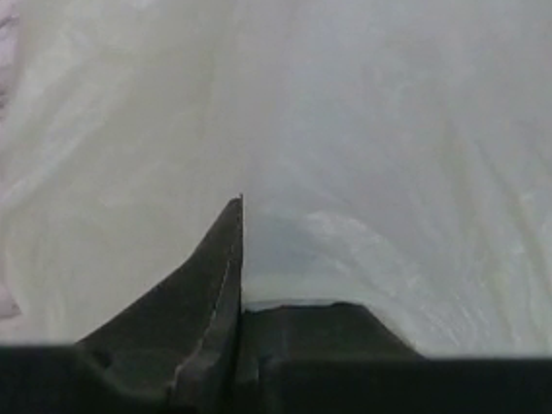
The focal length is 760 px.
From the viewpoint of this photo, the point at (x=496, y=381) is 33 millimetres away.
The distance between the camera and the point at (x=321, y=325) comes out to 88 millimetres.
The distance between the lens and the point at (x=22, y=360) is 35 millimetres.
